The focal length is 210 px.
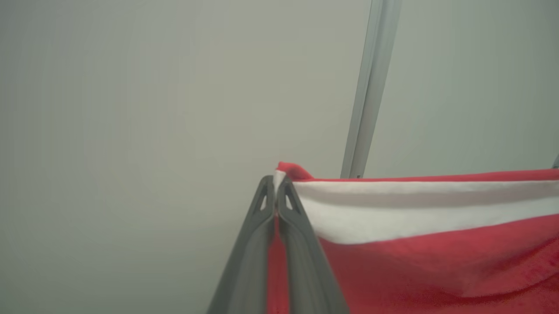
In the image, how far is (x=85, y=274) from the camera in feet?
1.269

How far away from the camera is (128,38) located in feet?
0.994

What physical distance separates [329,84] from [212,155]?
26.2 cm

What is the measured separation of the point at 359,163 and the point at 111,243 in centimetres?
51.9

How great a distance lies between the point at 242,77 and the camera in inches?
14.98

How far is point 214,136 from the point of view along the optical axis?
1.299ft

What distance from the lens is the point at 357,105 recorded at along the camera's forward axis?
0.432 meters

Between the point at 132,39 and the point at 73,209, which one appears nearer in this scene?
the point at 132,39

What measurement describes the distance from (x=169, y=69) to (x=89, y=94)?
0.397 ft

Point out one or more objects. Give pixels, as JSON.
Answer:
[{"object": "garment", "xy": [436, 261]}]

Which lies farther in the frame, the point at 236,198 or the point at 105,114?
the point at 236,198

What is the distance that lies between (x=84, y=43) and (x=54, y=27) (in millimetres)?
39

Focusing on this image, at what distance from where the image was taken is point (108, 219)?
14.67 inches

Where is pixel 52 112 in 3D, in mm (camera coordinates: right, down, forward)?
(-333, -79, 296)

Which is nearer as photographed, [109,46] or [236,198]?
[109,46]

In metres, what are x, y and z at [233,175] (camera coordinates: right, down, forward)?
(-0.094, 0.018, 0.435)

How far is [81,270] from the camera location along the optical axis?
1.252ft

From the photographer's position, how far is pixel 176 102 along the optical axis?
0.356 m
